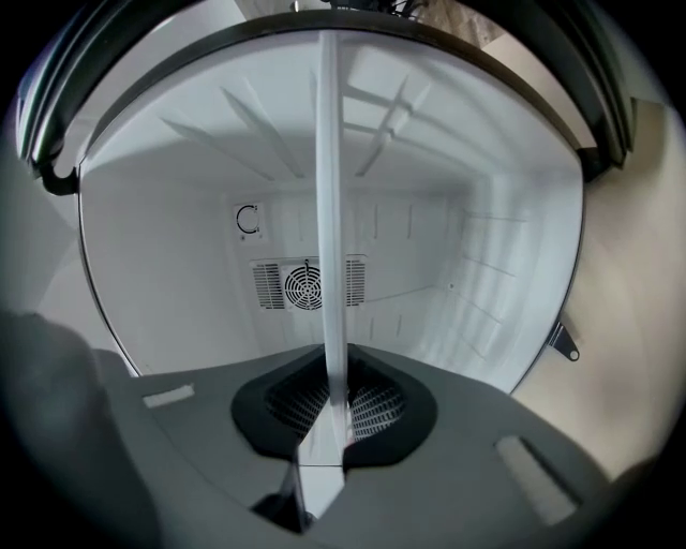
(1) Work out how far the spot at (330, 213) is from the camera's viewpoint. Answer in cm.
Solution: The camera is 6.9 cm from the spot at (330, 213).
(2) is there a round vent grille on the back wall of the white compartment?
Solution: Yes, there's a round grille in the middle of the back wall.
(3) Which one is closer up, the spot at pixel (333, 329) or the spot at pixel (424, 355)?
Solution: That would be the spot at pixel (333, 329).
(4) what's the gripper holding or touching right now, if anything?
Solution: It looks to be gripping a long, thin white bar or panel edge between its textured fingers.
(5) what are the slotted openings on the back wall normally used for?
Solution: They're normally used to let air flow through.
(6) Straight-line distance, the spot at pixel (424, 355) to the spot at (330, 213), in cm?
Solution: Approximately 38.8 cm.
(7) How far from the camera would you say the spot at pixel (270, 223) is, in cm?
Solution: The spot at pixel (270, 223) sits about 24.4 cm away.
